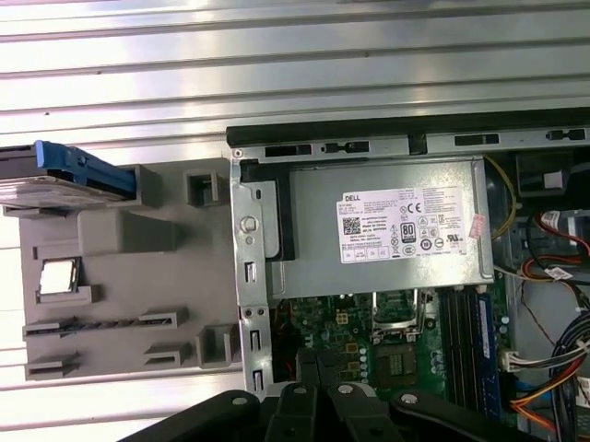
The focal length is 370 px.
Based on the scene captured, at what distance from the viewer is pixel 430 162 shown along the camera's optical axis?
0.222 meters

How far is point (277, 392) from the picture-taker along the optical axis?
0.120m

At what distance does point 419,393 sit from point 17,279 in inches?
16.22

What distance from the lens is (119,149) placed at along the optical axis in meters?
0.378

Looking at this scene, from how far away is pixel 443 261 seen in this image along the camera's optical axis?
221 mm

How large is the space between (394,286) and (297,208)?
0.075 meters

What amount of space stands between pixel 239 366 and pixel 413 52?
14.82 inches

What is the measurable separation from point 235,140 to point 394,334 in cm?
25.3

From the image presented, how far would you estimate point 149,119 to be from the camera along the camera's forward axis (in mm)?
380

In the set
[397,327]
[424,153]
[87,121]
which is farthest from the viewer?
[87,121]

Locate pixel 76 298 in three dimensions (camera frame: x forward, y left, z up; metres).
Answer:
(0.354, 0.211, -0.072)

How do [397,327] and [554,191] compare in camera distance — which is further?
[397,327]

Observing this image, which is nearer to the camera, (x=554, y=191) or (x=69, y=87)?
(x=554, y=191)

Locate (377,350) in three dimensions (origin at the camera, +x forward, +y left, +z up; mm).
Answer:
(356, -83, -122)

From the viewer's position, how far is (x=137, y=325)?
0.345m

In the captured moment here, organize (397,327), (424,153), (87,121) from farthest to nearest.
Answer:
(87,121) → (397,327) → (424,153)

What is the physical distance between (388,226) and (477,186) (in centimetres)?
6.0

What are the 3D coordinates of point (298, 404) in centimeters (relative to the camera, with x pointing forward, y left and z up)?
(10.4, -0.2, -5.1)

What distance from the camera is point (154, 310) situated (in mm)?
361

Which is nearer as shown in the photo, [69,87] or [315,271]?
[315,271]

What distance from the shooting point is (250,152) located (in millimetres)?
211

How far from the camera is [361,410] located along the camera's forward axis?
102 millimetres

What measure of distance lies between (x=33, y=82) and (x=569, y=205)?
52.3cm
